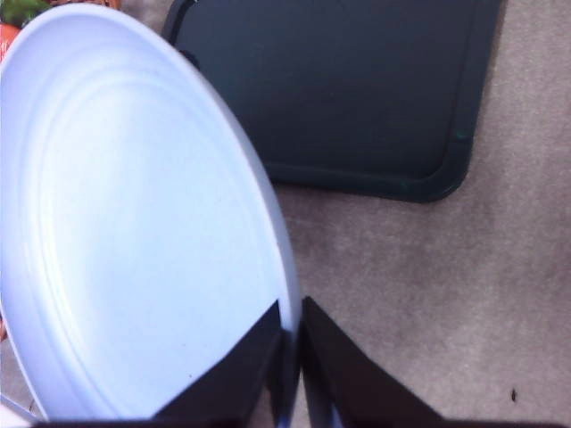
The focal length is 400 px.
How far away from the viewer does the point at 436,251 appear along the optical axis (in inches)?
8.70

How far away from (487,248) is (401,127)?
0.084 meters

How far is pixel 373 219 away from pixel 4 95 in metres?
0.193

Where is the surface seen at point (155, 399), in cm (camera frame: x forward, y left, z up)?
(17.5, 5.9, -8.0)

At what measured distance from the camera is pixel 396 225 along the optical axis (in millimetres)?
234

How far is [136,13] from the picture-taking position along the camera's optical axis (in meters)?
0.390

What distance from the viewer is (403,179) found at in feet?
0.764

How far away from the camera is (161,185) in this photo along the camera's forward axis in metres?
0.156

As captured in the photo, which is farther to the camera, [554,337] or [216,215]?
[554,337]

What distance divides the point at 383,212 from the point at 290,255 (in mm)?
151

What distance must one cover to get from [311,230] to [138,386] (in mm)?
128

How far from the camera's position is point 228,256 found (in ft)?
0.448

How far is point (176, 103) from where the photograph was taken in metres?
0.137

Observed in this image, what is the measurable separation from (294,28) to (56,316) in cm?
23.9

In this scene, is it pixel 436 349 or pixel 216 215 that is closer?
pixel 216 215

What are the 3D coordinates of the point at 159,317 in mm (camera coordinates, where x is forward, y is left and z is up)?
(171, 56, -44)

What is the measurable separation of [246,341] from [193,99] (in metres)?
0.079

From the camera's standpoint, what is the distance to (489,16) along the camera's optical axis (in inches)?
9.14

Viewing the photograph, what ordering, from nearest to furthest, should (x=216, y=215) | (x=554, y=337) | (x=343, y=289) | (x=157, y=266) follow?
(x=216, y=215) → (x=157, y=266) → (x=554, y=337) → (x=343, y=289)

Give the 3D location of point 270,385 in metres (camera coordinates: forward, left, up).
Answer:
(0.080, 0.004, -0.034)

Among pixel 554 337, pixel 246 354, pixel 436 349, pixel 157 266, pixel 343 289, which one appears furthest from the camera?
pixel 343 289

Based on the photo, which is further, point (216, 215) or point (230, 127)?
point (216, 215)

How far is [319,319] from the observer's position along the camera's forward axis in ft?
0.346
